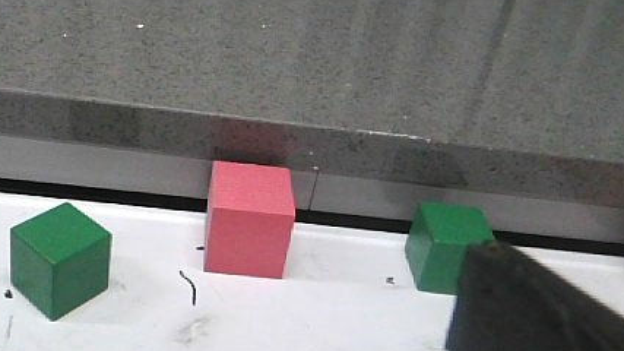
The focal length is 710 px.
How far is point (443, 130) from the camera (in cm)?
56.6
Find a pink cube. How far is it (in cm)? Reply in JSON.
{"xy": [252, 208], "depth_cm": 50.2}
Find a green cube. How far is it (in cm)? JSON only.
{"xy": [60, 249], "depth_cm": 45.9}
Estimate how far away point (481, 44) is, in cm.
74.5
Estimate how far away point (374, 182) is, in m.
0.572
